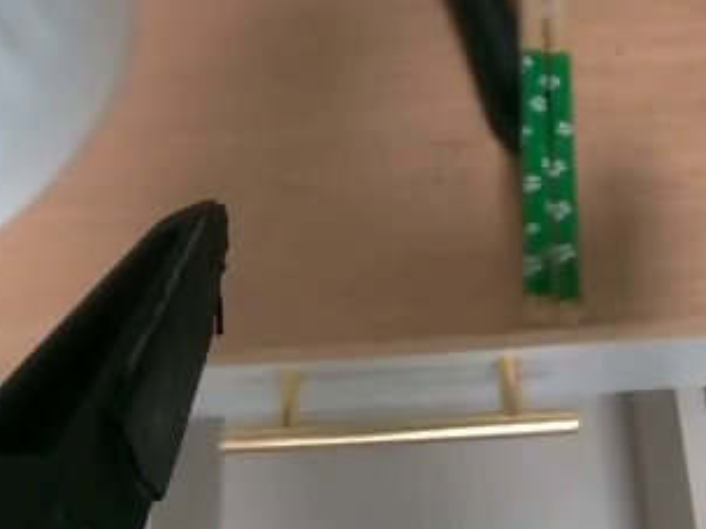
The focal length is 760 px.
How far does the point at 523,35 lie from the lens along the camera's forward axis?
0.807ft

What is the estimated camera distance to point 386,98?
0.26m

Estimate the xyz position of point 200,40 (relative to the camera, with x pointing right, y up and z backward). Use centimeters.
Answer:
(-5.1, 7.7, -26.9)

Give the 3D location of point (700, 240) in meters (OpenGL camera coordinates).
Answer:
(0.107, 0.007, -0.222)

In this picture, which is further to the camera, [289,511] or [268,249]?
[289,511]

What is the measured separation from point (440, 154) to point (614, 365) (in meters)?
0.09

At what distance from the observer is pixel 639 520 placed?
0.54 m

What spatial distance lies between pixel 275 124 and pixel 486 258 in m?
0.08

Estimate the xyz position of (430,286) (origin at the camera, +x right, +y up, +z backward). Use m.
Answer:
(0.024, -0.007, -0.230)

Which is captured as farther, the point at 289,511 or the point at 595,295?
the point at 289,511

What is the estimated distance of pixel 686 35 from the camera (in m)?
0.25

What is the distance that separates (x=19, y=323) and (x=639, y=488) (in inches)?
18.08

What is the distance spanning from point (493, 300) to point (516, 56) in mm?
80

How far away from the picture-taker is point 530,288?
22.2cm

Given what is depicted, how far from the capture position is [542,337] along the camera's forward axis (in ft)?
0.72

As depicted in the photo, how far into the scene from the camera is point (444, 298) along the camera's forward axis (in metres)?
0.23

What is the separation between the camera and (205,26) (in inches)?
10.66

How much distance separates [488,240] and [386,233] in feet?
0.10

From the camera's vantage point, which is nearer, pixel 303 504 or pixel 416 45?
pixel 416 45

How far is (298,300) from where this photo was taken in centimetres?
23.4

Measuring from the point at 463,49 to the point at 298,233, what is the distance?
0.282 feet
